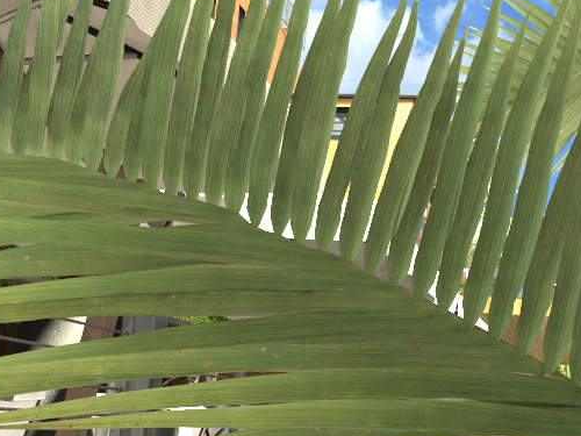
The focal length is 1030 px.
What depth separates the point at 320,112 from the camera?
0.69m

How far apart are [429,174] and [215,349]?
0.28m

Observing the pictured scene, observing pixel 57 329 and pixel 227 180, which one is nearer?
pixel 227 180

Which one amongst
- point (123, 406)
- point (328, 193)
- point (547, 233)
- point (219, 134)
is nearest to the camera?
point (123, 406)

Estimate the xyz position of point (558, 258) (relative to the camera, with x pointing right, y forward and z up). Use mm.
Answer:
(154, 581, -23)

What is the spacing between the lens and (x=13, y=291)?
1.49 ft

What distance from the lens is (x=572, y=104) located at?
1714 millimetres

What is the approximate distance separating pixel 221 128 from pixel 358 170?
10 centimetres

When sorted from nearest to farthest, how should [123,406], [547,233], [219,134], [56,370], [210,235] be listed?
1. [123,406]
2. [56,370]
3. [210,235]
4. [547,233]
5. [219,134]

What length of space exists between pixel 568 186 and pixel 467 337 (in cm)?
16

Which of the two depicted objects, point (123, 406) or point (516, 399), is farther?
point (516, 399)

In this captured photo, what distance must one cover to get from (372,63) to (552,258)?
23cm

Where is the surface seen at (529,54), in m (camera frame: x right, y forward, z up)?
(0.45, 1.92, 0.31)

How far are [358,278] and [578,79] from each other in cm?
132

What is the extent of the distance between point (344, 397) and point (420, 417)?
38 mm

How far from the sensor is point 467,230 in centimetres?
61

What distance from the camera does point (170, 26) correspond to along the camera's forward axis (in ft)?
2.57

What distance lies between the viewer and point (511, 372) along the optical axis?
50 cm

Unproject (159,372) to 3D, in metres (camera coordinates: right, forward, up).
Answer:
(-0.06, 0.44, -0.07)

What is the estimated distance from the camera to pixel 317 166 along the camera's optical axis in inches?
26.0

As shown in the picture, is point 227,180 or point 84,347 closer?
point 84,347

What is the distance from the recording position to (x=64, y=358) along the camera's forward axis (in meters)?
0.46

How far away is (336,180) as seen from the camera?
663mm
